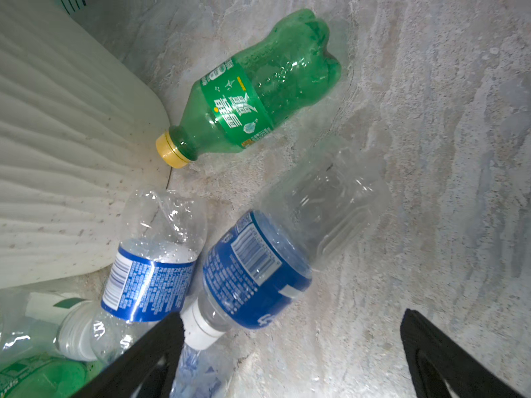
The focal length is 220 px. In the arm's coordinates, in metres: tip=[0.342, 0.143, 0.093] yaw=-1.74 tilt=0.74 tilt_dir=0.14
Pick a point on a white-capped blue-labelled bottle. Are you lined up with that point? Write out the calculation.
White-capped blue-labelled bottle: pixel (244, 270)
Where the gripper would land, going straight down: (318, 289)
Offset right in the picture ≈ -0.033 m
Offset up in the picture ≈ 0.018 m
Picture right, in the arm's axes = (cos(yaw), sin(yaw)) = (cos(-1.74), sin(-1.74)) = (-0.168, -0.986)
Picture up, in the arm's axes = (-sin(yaw), cos(yaw)) = (0.986, -0.168)
Move = offset right × picture right + offset up × picture up = -0.033 × (-0.168, -0.986) + 0.018 × (0.986, -0.168) = (0.023, 0.030) m
Goal = tip + move = (0.342, 0.143) + (0.023, 0.030) = (0.365, 0.173) m
Distance to move = √(0.023² + 0.030²) = 0.038 m
Lined up (within 0.02 m)? 0.038 ≥ 0.02, so no
